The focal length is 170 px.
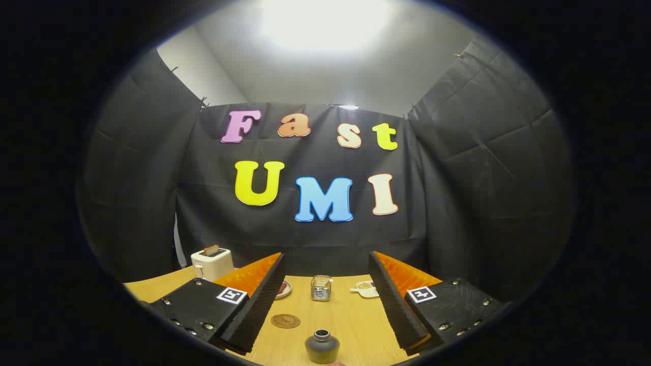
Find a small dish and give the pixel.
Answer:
[283,290]

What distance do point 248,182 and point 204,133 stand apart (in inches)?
28.58

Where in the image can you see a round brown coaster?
(285, 320)

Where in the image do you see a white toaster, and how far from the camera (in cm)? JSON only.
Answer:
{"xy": [212, 263], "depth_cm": 47.6}

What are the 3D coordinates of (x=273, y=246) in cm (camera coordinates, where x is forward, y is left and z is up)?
(86.9, 32.1, -37.6)

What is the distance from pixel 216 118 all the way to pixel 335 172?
1.162 m

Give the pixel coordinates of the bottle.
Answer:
(322, 346)

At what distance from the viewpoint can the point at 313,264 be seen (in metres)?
0.854

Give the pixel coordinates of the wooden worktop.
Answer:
(351, 320)

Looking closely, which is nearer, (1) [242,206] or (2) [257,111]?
(1) [242,206]

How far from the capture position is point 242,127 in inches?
41.30

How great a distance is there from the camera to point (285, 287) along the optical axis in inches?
22.63

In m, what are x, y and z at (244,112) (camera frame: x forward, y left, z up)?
(1.086, 0.688, 0.723)

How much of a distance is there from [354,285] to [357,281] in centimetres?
4.2

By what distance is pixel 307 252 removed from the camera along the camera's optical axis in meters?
0.871

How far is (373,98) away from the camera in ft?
6.829

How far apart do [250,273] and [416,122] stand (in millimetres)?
1287

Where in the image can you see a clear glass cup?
(321, 287)

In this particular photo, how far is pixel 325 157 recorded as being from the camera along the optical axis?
1012mm

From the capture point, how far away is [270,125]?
106.4 centimetres

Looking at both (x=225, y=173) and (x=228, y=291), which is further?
(x=225, y=173)

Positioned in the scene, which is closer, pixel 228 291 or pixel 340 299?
pixel 228 291

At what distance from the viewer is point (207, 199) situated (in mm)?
902
